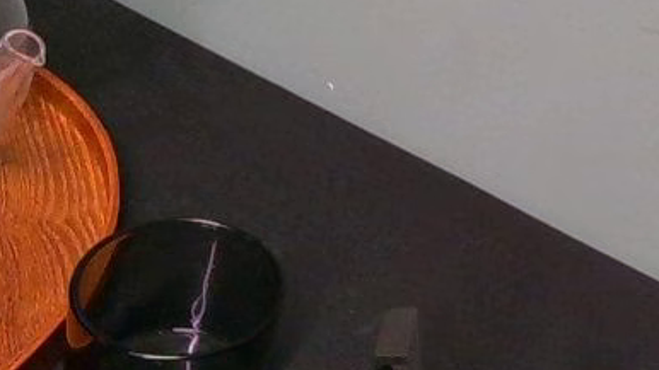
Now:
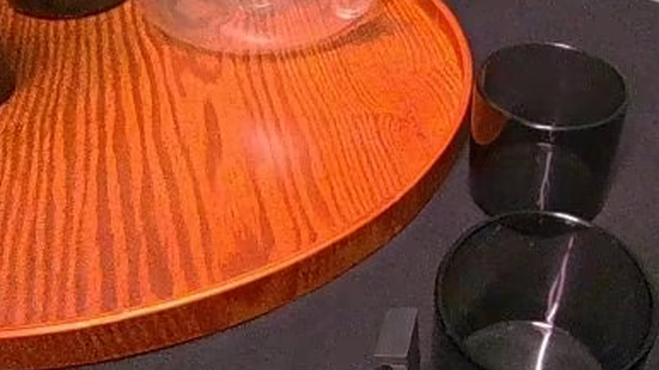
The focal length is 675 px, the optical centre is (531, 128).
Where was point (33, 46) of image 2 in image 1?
out of view
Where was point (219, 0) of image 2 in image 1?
out of view
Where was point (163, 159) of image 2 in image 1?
out of view
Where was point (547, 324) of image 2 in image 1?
out of view
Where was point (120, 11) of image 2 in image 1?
out of view
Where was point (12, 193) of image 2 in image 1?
out of view
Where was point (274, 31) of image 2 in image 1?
out of view
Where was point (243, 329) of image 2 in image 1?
out of view
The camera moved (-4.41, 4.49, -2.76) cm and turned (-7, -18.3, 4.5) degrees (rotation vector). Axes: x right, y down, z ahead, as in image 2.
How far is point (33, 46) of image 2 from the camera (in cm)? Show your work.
Same point in image 1: out of view, so can't triangulate
Depth ≈ 35.5 cm
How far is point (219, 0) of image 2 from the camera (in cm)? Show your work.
Same point in image 1: out of view, so can't triangulate
Depth ≈ 33.9 cm
